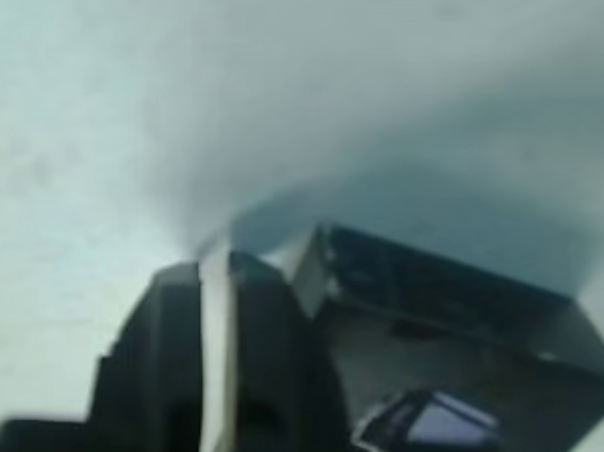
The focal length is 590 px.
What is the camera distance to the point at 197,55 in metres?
0.104

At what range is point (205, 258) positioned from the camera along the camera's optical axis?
12.2 cm

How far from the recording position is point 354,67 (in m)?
0.106

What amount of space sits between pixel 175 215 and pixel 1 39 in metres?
0.043

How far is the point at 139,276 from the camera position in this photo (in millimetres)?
123

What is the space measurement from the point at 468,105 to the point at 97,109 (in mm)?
64

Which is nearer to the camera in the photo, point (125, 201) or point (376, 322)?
point (376, 322)

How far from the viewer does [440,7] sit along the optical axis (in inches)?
4.04

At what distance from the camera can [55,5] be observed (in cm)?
10.0

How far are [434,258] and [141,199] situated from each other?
58mm

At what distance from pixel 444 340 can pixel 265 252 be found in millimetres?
41

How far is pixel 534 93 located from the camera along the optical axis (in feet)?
0.354

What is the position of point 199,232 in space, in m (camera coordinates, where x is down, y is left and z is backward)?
(0.001, 0.021, -0.119)

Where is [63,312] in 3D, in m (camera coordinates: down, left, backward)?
(0.019, 0.054, -0.128)

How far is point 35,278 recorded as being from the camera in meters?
0.123

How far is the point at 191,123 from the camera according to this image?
11.0cm

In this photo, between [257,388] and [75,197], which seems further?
[75,197]

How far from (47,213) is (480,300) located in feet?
0.277

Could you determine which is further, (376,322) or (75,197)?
(75,197)

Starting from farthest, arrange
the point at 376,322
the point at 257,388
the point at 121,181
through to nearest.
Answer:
the point at 121,181, the point at 376,322, the point at 257,388

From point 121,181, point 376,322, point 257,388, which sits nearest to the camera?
point 257,388

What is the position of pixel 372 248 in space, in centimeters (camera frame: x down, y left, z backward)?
(0.4, -1.3, -11.4)
